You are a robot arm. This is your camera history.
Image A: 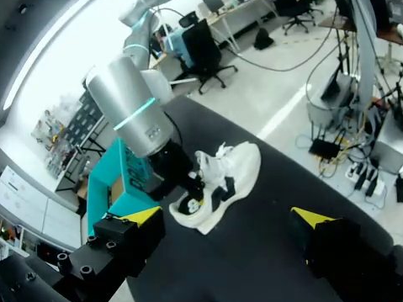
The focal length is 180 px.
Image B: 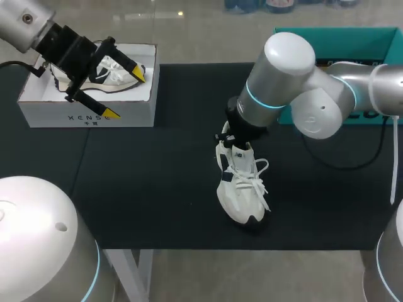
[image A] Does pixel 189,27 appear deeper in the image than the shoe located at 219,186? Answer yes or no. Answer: yes
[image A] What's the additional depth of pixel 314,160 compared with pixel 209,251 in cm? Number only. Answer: 57.4
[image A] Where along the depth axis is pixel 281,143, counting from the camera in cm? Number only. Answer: 131.1
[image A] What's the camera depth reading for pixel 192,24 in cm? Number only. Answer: 170.7
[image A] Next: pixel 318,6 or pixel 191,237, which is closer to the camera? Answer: pixel 191,237
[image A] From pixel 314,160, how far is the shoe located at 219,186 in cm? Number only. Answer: 88.6
